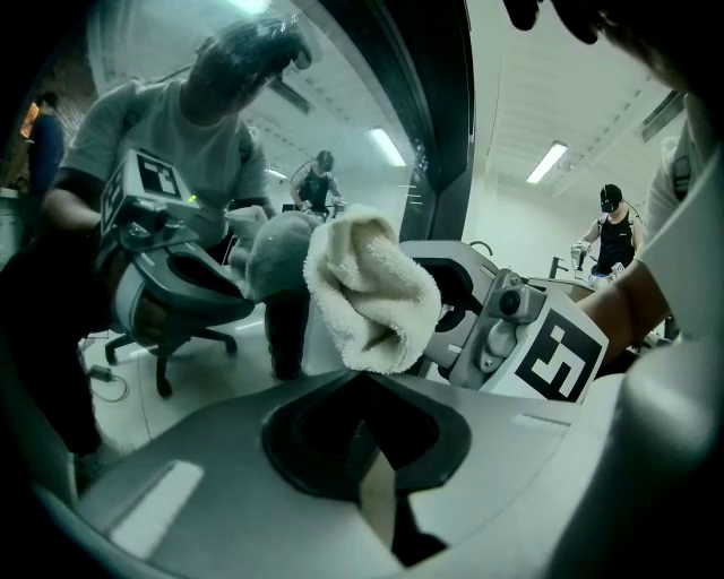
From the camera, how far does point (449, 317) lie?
126 mm

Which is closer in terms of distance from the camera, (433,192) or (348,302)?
(348,302)

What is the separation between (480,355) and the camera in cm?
10.4

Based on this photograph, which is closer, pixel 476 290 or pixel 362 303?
pixel 362 303

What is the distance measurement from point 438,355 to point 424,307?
67 millimetres

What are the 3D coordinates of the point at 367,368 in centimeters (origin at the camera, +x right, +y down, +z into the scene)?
(0.2, 4.7, 9.4)

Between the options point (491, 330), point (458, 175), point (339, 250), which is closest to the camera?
point (339, 250)

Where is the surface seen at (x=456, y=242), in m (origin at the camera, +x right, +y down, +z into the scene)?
(0.076, -0.038, 0.130)

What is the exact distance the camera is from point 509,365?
8.3 cm

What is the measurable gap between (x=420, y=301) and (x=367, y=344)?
0.036 meters

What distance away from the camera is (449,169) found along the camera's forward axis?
1.371 feet

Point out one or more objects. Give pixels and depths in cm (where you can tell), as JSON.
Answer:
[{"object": "cloth", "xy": [368, 295], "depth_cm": 8.4}, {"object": "person", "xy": [618, 231]}]

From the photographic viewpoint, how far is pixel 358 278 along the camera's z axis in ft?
0.257

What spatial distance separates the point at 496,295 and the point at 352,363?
11.2 cm

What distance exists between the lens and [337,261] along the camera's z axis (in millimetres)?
76

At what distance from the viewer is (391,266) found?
0.230ft

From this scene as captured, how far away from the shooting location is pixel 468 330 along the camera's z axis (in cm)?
11.5

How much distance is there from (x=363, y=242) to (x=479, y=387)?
0.130 metres
